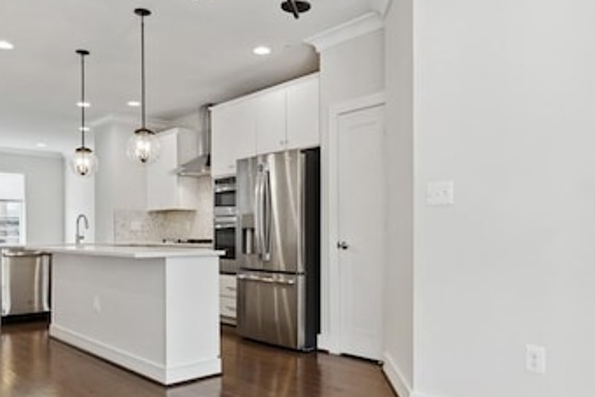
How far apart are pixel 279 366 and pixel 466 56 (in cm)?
265

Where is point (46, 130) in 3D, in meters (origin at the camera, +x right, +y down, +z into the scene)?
(-4.13, -1.11, 8.56)

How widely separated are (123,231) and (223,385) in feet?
15.6

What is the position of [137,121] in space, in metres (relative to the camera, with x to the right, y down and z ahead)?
(-2.39, -1.14, 7.82)

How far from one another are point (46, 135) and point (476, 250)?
8.31 m

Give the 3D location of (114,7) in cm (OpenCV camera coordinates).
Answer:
(-140, -145, 403)

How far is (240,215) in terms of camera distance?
5.26 meters

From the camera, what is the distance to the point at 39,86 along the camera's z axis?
6.18m

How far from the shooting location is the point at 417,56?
3020mm

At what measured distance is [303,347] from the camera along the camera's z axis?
4.59 meters

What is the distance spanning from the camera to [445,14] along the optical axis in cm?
289

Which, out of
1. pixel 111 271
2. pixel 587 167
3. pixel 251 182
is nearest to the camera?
pixel 587 167

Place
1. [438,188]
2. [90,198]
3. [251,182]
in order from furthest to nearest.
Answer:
[90,198]
[251,182]
[438,188]

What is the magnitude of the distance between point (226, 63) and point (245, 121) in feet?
2.04

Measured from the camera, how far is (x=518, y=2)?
2.60 m

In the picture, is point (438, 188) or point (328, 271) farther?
point (328, 271)

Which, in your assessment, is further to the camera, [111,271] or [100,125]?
[100,125]

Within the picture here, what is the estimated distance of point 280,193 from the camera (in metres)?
4.83

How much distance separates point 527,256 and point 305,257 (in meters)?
2.38

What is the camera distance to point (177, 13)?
13.6 ft

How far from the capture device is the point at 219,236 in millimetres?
5774

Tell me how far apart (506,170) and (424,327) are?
0.96m
